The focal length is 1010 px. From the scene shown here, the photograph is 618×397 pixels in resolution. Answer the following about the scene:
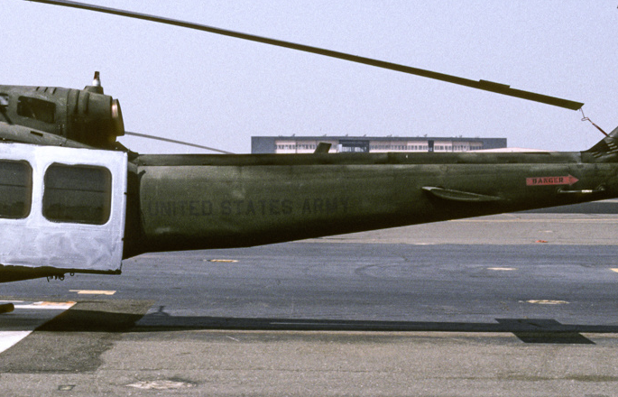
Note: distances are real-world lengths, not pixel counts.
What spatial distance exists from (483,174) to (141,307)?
19.9ft

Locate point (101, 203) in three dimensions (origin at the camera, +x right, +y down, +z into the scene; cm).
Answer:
(-285, 7, 1370)

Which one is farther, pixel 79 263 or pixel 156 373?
pixel 79 263

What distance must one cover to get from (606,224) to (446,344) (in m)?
39.3

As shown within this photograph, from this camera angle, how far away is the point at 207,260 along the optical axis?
26.6 m

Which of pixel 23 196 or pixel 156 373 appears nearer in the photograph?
pixel 156 373

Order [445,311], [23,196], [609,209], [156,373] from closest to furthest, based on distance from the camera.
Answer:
[156,373] → [23,196] → [445,311] → [609,209]

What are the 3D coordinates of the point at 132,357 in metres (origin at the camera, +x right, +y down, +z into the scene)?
(-2.12, 1.91, 12.04)

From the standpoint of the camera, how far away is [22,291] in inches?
735

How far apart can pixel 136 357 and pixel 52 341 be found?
1599 millimetres

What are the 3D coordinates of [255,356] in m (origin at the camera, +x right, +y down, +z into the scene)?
(-0.66, 1.93, 12.42)

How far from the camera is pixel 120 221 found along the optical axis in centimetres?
1379

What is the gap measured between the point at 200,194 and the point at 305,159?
5.19 ft

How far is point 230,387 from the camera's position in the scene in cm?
1056

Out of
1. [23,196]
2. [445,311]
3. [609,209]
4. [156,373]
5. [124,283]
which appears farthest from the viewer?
[609,209]

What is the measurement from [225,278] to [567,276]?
780 centimetres

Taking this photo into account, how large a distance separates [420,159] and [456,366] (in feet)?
11.7

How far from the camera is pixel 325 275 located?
75.4ft

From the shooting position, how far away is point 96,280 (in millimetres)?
21122

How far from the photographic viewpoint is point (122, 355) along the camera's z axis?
12.1 meters

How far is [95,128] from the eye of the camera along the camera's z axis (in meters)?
14.1

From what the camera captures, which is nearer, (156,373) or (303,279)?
(156,373)

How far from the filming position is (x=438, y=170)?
14.6 meters
